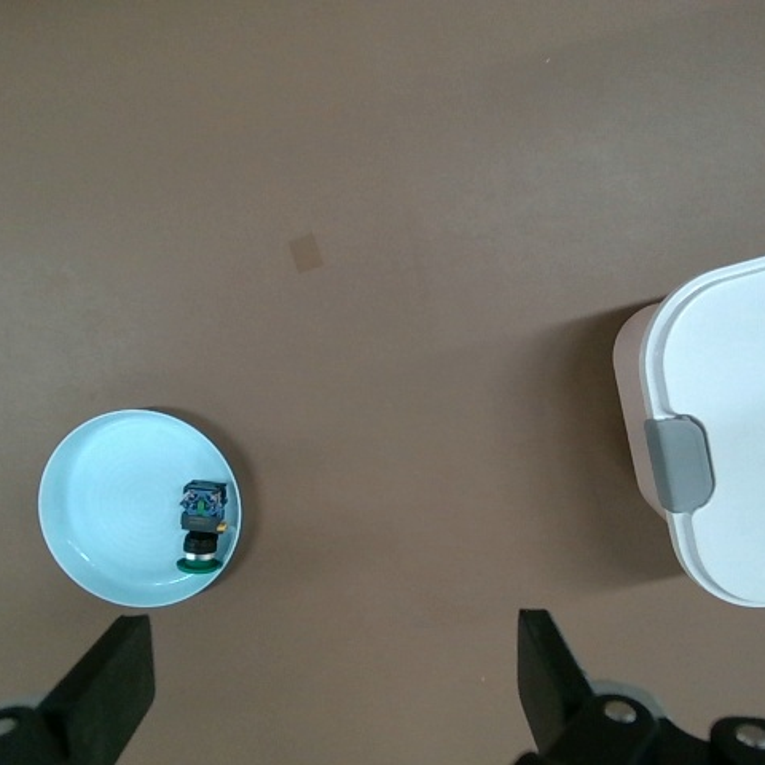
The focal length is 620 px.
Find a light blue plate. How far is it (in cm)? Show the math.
Position in the image: (112, 482)
Opposite edges: (40, 508), (239, 508)
Span in the image = 239 − 40 = 199 px
Real span ≈ 18.3 cm
Distance from the camera = focal length × real span / span in the image = 620 × 18.3 / 199 = 57.0 cm
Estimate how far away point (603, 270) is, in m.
0.545
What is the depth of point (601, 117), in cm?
53.1
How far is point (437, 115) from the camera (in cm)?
53.3
